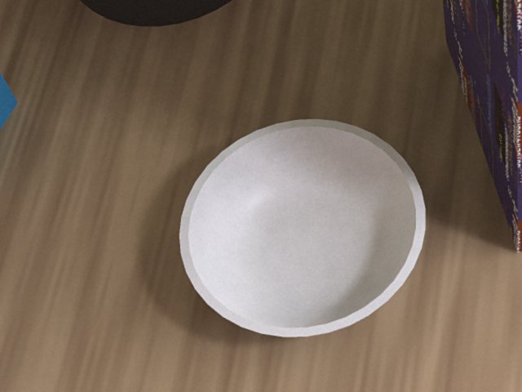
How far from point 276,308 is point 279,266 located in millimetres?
16

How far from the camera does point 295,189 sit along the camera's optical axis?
1.411 feet

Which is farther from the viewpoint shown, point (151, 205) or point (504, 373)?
point (151, 205)

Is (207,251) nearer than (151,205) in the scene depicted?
Yes

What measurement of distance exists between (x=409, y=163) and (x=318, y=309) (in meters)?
0.065

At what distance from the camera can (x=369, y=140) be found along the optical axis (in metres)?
0.414

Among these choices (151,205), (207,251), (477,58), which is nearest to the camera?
(477,58)

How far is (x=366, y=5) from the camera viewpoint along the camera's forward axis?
0.472m

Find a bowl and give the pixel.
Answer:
(303,228)

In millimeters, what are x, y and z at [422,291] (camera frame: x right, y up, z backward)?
(53, -31, -408)

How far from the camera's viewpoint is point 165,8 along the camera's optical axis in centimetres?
47.5

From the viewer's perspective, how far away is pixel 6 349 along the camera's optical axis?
424 millimetres

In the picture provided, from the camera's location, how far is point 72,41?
19.22 inches

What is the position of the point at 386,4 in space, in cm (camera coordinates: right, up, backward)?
(4.7, 7.2, -47.0)

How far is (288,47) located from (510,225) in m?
0.114

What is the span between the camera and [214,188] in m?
0.420

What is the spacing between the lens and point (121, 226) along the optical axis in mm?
441
